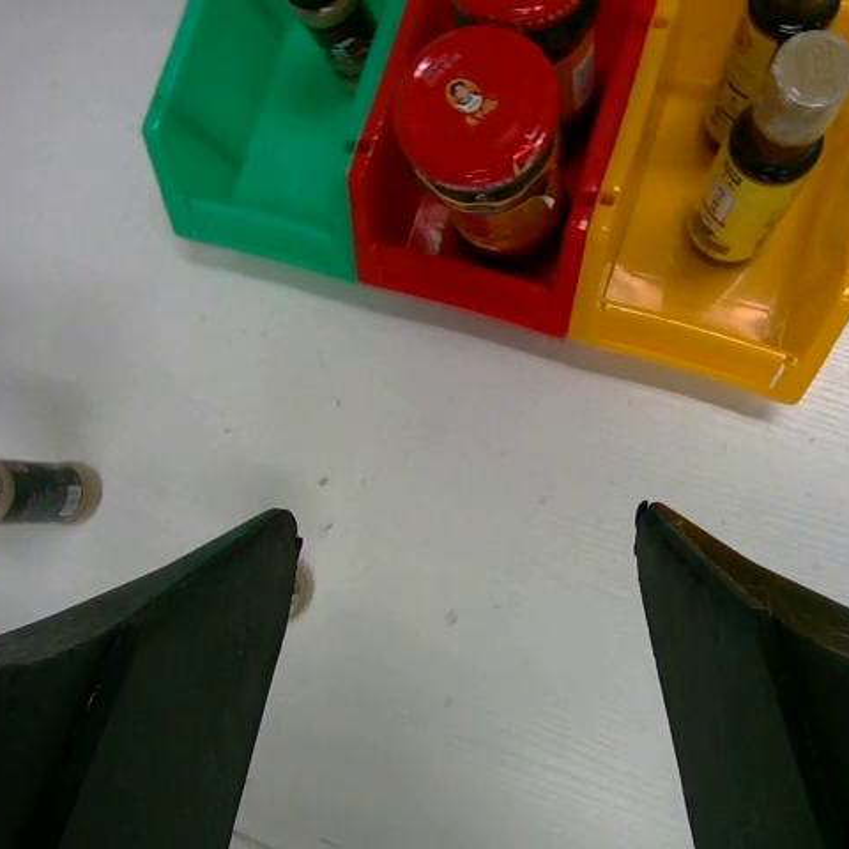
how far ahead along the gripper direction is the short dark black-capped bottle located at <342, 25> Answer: About 0.318 m along the axis.
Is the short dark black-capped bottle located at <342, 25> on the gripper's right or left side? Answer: left
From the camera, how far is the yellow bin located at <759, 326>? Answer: The yellow bin sits about 0.372 m away.
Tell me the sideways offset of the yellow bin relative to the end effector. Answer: 0.150 m right or so.
